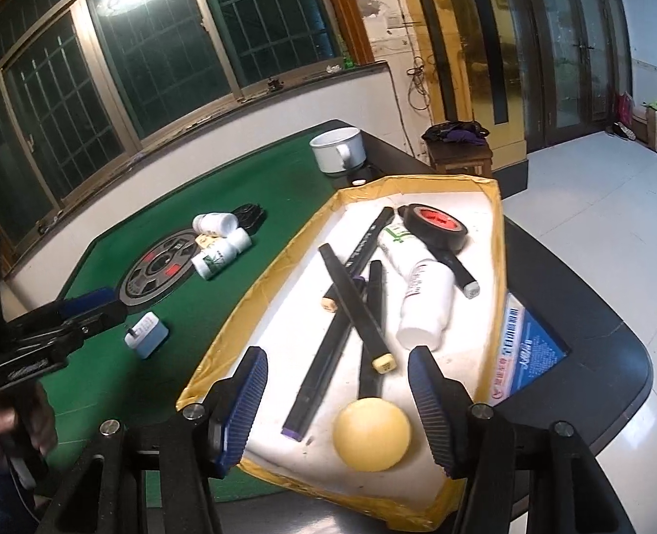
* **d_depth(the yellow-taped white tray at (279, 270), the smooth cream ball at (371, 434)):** 6 inches
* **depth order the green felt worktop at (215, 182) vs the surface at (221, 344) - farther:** The green felt worktop at (215, 182)
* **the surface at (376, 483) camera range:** 5 inches
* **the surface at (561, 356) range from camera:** 6 inches
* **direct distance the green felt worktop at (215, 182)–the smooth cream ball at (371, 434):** 28 inches
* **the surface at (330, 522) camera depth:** 5 inches
